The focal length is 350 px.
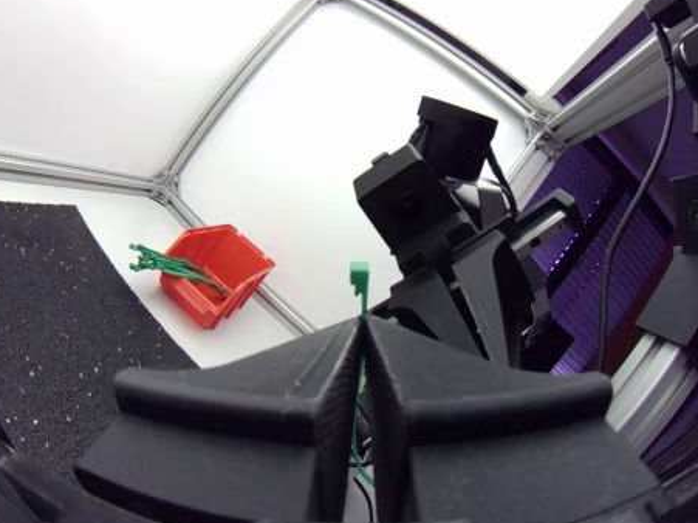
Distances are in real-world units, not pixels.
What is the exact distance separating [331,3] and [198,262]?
2.496 feet

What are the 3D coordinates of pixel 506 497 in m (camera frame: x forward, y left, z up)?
(0.032, -0.018, -0.029)

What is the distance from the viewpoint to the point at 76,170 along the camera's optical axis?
556 millimetres

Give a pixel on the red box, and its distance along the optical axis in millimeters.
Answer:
(218, 268), 748 millimeters

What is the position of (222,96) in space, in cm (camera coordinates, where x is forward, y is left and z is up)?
(82.1, 34.5, 43.3)

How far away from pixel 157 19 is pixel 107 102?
0.656ft

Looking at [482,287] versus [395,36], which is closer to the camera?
[482,287]

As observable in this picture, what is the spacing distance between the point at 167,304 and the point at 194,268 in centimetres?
9.8

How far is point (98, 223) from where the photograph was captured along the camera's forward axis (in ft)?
1.846

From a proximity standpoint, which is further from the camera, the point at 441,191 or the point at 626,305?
the point at 626,305

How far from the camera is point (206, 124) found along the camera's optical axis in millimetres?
837

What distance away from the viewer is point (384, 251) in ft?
2.695

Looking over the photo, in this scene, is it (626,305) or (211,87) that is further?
(626,305)

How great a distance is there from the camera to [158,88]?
2.111 ft

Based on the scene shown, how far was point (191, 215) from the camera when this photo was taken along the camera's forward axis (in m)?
0.868

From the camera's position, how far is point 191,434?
41mm

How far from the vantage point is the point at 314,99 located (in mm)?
810

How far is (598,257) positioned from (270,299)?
2504 millimetres
